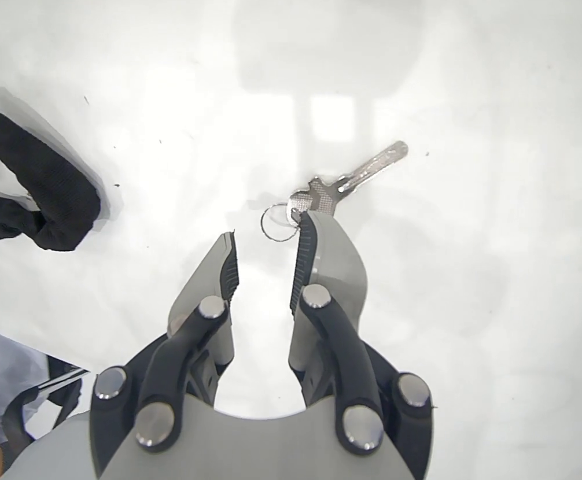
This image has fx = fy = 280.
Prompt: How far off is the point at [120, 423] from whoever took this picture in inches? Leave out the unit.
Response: 2.3

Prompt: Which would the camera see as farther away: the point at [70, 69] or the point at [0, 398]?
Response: point at [0, 398]

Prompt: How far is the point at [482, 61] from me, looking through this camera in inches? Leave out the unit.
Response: 4.1

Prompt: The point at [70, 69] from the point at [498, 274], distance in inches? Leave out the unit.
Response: 9.7

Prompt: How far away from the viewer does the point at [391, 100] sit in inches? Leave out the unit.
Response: 4.6

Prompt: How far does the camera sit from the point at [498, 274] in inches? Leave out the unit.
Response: 5.8

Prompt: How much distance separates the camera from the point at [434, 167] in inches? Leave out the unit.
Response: 5.0

